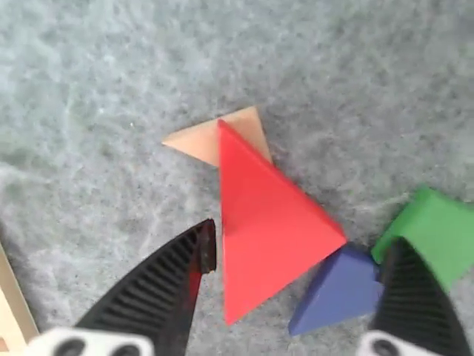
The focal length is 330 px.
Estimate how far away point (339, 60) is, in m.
0.115
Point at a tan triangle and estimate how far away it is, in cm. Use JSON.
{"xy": [196, 141], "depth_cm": 11.8}
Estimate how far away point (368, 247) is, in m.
0.143
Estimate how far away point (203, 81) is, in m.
0.118
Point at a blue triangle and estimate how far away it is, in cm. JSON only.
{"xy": [344, 291], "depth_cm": 14.1}
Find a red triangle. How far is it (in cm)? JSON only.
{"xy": [278, 233], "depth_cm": 11.4}
